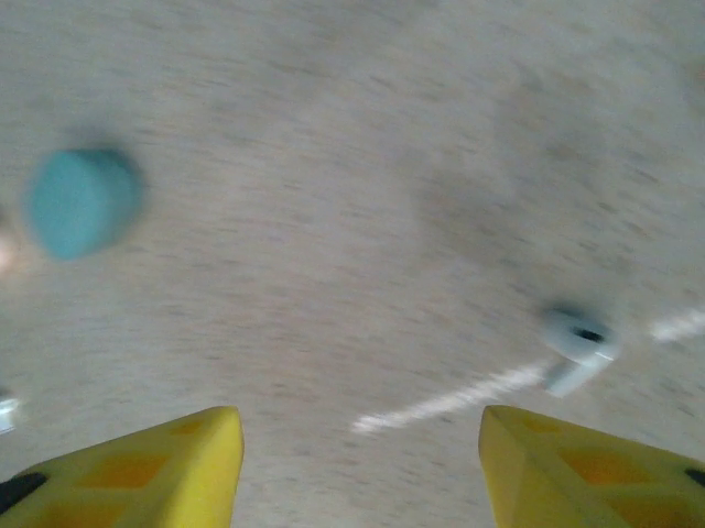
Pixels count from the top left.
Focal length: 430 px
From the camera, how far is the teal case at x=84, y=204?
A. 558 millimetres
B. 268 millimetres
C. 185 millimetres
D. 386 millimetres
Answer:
C. 185 millimetres
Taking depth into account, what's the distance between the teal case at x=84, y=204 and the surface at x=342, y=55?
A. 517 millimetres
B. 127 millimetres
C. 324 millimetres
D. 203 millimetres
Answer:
B. 127 millimetres
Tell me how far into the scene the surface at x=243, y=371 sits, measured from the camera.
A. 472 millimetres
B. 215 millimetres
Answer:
B. 215 millimetres
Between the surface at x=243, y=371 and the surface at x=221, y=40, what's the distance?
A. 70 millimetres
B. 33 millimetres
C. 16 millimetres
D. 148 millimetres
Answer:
D. 148 millimetres
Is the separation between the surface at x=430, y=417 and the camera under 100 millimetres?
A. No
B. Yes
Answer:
A. No
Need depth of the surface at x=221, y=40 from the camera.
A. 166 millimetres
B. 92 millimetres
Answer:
A. 166 millimetres
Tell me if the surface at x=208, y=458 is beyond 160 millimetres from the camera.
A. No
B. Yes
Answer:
A. No
